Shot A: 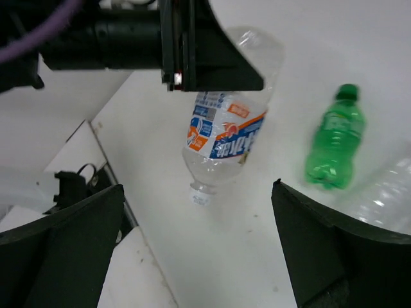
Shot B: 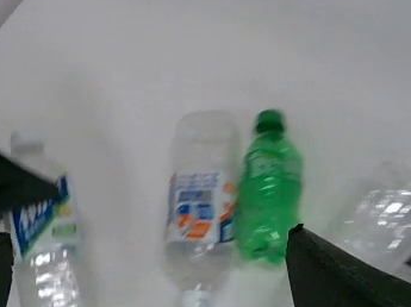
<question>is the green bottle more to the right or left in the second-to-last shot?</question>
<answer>Right</answer>
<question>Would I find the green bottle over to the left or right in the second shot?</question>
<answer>Right</answer>
